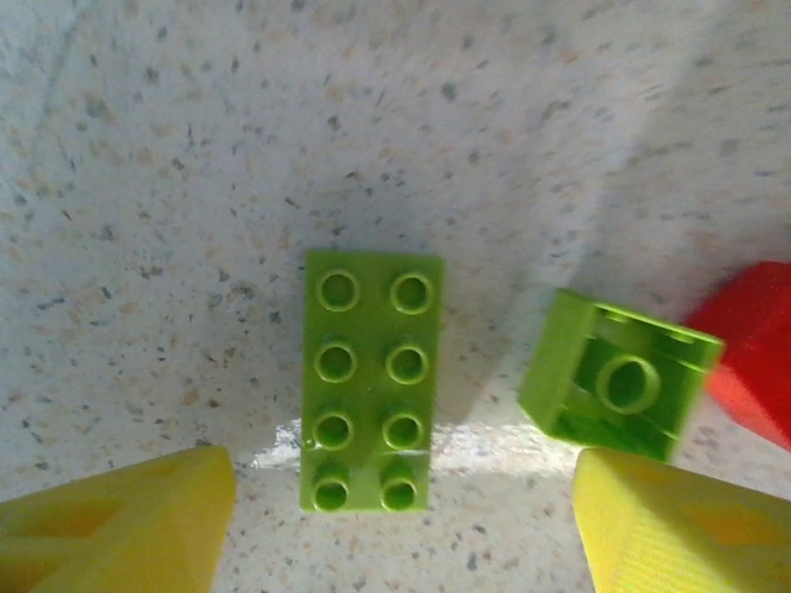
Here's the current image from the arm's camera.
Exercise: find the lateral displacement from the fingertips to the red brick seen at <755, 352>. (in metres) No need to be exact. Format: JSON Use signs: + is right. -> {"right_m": 0.08}
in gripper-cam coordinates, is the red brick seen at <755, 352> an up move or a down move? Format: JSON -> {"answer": "up"}
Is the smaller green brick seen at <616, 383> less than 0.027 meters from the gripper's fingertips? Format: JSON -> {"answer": false}
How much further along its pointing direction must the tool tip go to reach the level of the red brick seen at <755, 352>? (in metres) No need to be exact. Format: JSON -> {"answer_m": 0.02}
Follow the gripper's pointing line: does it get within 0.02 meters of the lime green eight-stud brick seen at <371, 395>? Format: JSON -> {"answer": true}
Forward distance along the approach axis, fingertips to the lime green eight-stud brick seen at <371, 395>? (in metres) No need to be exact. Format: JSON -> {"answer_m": 0.02}
